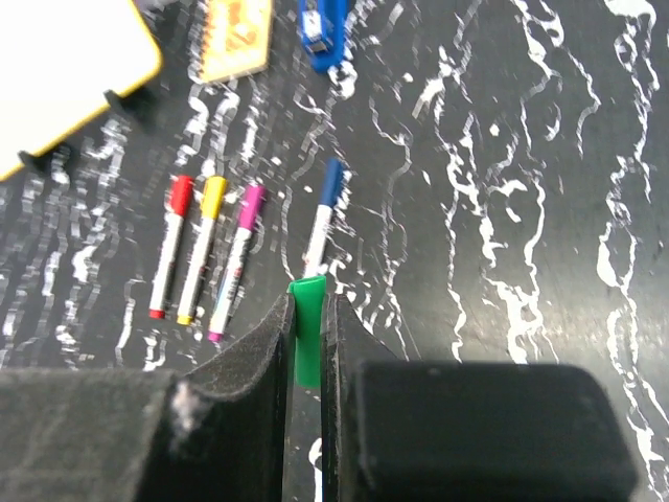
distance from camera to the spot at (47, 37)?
I'd estimate 0.464 m.
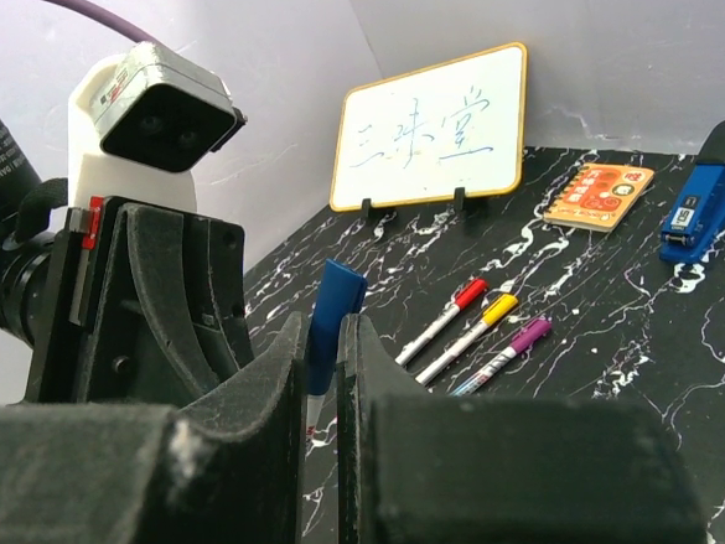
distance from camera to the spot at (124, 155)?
I'd estimate 0.192 m.
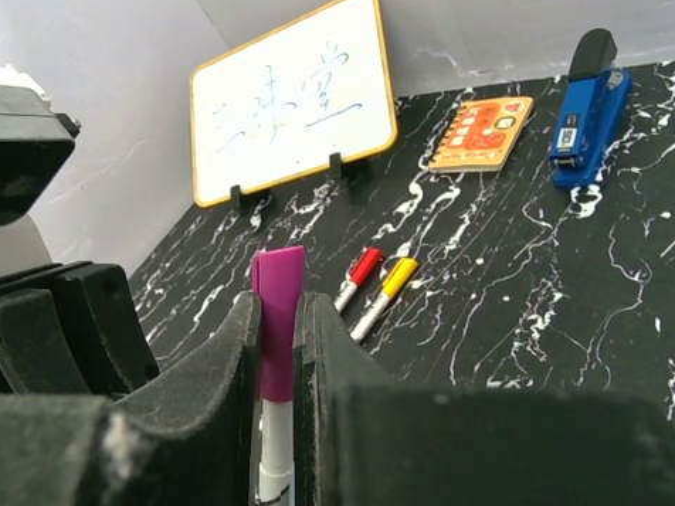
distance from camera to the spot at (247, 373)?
I'd estimate 0.090 m.
